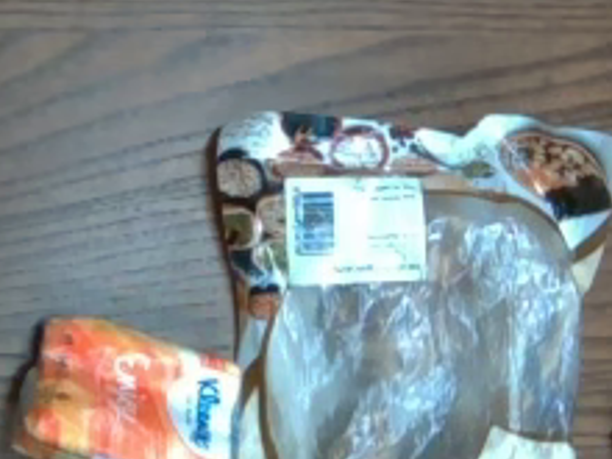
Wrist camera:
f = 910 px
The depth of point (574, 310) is 13.5 in.
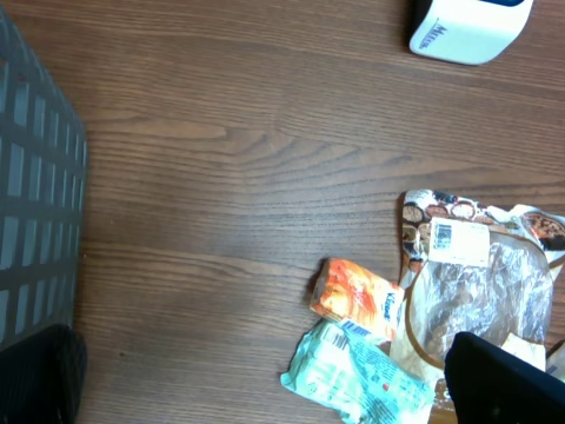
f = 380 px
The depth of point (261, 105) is 14.6 in.
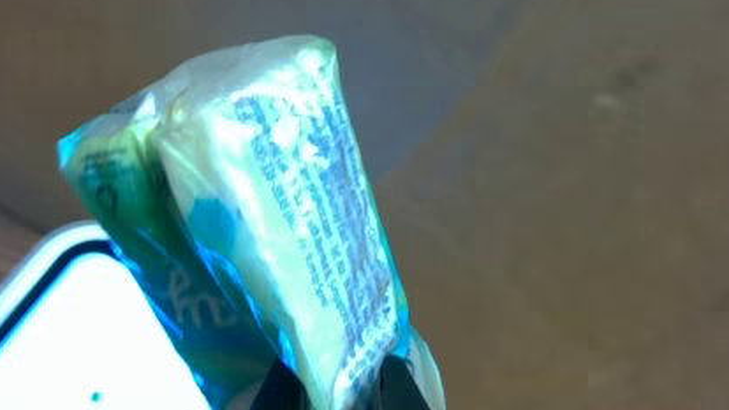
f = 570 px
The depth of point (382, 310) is 3.7 in.
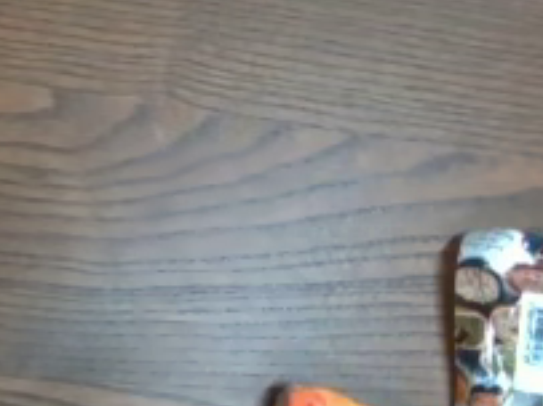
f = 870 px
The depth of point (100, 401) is 13.7 in.
